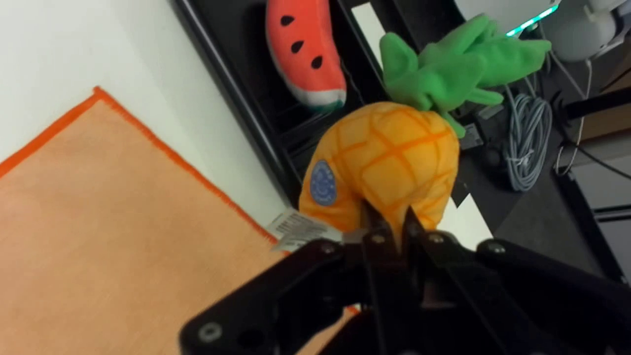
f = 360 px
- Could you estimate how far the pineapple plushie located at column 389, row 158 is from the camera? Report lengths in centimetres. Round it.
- 15 cm
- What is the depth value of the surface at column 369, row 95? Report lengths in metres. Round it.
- 0.34 m
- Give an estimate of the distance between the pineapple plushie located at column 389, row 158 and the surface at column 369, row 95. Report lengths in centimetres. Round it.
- 21 cm
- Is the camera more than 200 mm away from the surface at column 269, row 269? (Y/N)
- N
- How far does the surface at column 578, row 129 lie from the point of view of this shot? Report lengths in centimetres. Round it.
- 72 cm
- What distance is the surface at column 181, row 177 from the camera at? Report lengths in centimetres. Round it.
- 24 cm
